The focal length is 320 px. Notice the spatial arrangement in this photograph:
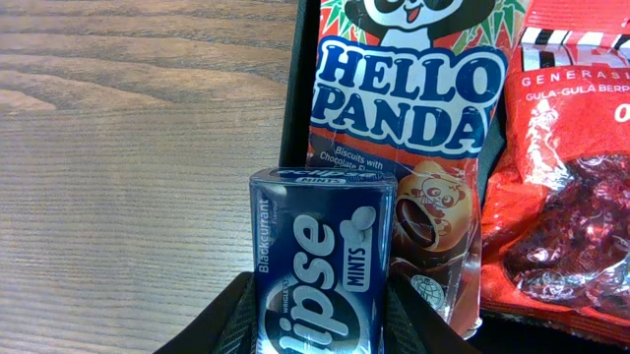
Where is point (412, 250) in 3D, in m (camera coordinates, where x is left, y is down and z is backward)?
(-0.029, 0.022, -0.096)

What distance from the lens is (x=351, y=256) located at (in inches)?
2.96

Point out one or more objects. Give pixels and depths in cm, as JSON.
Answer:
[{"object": "Hello Panda biscuit packet", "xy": [404, 98], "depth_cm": 8.7}]

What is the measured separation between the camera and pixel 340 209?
7.4 centimetres

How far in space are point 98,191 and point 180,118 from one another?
2.91 inches

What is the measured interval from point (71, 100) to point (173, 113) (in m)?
0.068

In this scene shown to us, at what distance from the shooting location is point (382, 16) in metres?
0.087

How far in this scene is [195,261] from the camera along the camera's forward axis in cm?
20.0

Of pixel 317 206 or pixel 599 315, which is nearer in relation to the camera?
pixel 317 206

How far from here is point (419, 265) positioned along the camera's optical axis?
9.7 centimetres

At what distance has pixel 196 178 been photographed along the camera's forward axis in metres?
0.192

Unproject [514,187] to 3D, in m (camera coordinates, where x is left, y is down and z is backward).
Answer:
(-0.094, 0.005, -0.152)

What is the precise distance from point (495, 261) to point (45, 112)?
0.271 m

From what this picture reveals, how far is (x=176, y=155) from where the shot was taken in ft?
0.627

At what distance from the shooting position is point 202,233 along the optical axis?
0.197 meters

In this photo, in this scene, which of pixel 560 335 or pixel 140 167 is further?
pixel 140 167

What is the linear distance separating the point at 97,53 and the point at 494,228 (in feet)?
0.796

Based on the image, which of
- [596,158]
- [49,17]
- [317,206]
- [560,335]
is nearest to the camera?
[317,206]
